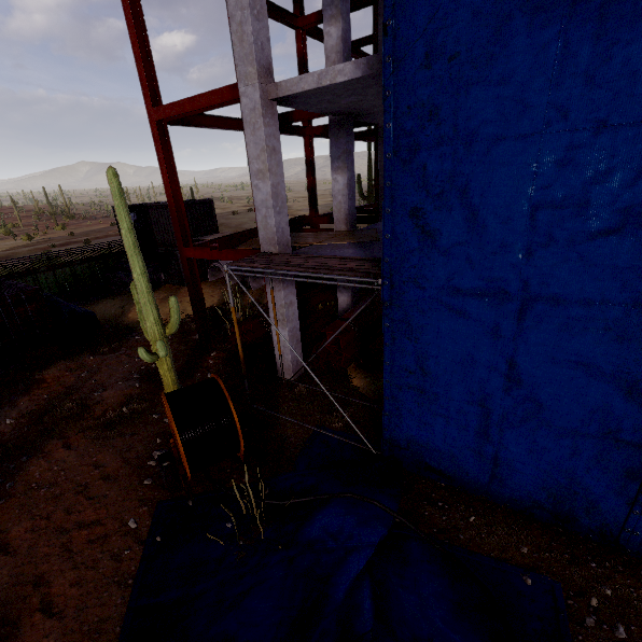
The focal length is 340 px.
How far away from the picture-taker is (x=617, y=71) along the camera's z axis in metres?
3.69

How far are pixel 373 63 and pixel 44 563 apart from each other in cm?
1084

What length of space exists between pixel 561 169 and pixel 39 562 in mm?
9923

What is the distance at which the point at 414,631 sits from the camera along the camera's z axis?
4.55 m

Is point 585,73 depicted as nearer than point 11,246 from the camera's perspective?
Yes

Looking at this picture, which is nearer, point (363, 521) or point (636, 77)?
point (636, 77)

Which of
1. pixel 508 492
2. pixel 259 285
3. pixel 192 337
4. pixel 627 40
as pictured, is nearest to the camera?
pixel 627 40

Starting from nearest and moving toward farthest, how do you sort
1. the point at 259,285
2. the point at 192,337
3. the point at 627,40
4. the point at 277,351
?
the point at 627,40 < the point at 277,351 < the point at 192,337 < the point at 259,285

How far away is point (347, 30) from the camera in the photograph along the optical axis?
10.5 metres

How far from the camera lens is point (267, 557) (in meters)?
5.56

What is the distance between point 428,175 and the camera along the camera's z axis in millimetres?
4990

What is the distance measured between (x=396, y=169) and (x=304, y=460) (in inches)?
232

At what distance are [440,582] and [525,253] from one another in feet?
16.1

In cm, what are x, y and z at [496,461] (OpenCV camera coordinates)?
(305, 245, 602)

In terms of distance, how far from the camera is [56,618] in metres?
4.99

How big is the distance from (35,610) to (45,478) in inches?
125

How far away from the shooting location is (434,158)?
488 cm

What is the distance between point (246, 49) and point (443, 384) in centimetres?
820

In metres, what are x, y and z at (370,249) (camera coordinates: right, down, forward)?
(1.37, -2.00, 9.73)

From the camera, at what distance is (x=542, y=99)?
4.07m

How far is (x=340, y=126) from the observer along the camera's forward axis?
11.2 meters

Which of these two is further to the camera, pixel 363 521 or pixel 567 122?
pixel 363 521

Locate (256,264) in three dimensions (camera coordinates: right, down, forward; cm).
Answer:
(-146, -128, 784)
